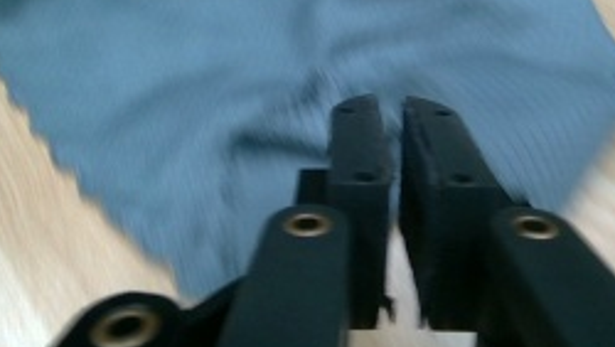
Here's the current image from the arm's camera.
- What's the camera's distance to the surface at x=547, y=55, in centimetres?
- Approximately 15.6 cm.
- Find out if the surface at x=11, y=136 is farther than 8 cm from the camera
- Yes.
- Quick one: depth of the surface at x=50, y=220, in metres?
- Approximately 0.144 m.
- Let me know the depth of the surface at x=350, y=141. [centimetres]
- Approximately 8.7 cm.
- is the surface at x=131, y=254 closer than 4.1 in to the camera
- No.
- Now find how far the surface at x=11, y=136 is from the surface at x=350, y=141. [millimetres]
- Approximately 115 mm.
